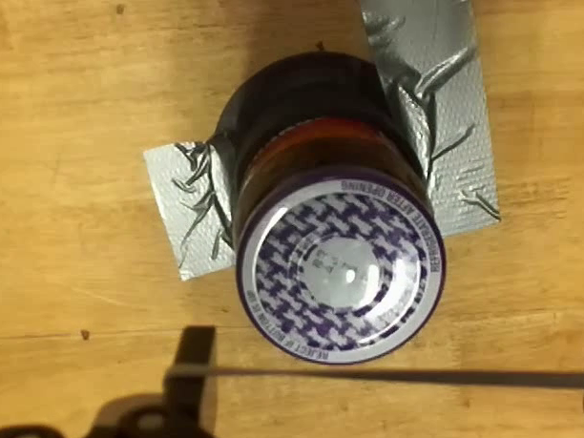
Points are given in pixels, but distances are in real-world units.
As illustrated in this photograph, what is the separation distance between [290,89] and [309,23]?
38mm

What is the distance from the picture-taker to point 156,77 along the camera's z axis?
33.9 cm

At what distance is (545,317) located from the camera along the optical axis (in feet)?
1.242

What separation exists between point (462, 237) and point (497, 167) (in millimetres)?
40

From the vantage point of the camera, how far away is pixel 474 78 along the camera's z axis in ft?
1.105

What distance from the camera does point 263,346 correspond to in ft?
1.263

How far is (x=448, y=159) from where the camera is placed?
34.9 centimetres

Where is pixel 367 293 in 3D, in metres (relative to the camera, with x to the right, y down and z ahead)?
(0.024, 0.024, 0.220)

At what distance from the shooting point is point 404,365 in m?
0.390

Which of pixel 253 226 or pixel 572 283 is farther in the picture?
pixel 572 283

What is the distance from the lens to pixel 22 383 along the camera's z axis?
0.390m

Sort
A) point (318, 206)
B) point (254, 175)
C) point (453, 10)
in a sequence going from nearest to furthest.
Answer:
1. point (318, 206)
2. point (254, 175)
3. point (453, 10)

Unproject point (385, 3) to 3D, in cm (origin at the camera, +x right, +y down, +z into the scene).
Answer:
(4.2, -9.8, 32.5)

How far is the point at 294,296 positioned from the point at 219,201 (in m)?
0.141

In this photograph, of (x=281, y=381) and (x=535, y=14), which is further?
(x=281, y=381)

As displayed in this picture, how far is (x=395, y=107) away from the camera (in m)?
0.336

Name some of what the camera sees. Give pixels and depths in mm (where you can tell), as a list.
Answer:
- tape [452,118]: 343 mm
- rubber band [423,376]
- lid [342,272]: 217 mm

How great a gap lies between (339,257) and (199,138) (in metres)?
0.154
